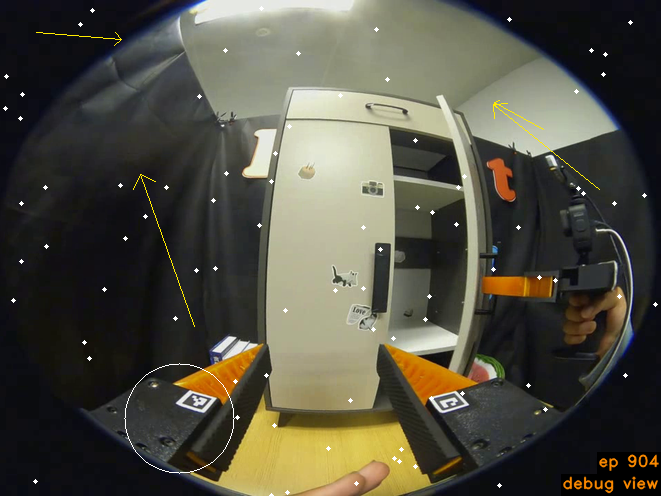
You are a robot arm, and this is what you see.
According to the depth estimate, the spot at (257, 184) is 903 mm from the camera.
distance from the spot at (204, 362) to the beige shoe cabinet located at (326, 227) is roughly 923 mm
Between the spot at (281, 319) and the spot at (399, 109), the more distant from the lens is the spot at (399, 109).
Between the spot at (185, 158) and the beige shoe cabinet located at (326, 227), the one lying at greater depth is the spot at (185, 158).
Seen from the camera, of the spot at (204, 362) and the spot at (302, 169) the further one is the spot at (204, 362).
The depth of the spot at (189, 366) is 665 mm.
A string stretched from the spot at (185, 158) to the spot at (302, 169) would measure 591 mm.
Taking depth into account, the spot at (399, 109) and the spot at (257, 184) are 677 mm apart.
